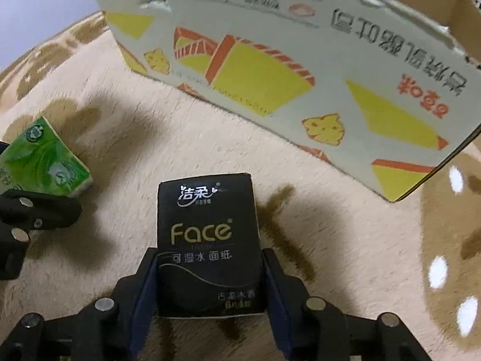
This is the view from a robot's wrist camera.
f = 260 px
After a horizontal flip of the picture, which one should I tell a viewer is the rightmost, the black tissue pack at pixel (209,255) or the green tissue pack at pixel (37,163)? Format: JSON
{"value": "the green tissue pack"}
If you flipped this picture across its vertical axis, on which side of the green tissue pack at pixel (37,163) would the black tissue pack at pixel (209,255) be: left or right? Format: JSON
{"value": "left"}
